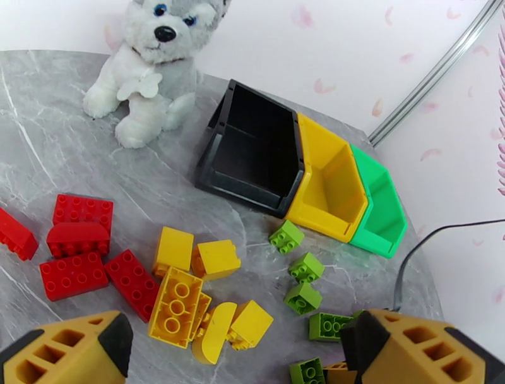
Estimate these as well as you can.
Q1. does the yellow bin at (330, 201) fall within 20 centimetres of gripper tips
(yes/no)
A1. No

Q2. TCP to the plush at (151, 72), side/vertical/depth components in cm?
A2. 10 left; 9 up; 23 forward

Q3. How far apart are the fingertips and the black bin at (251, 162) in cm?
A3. 33

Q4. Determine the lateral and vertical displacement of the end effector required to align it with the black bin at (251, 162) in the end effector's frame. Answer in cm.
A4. 1 right; 5 down

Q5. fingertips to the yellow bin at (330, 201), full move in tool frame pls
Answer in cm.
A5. 14 right; 12 down; 32 forward

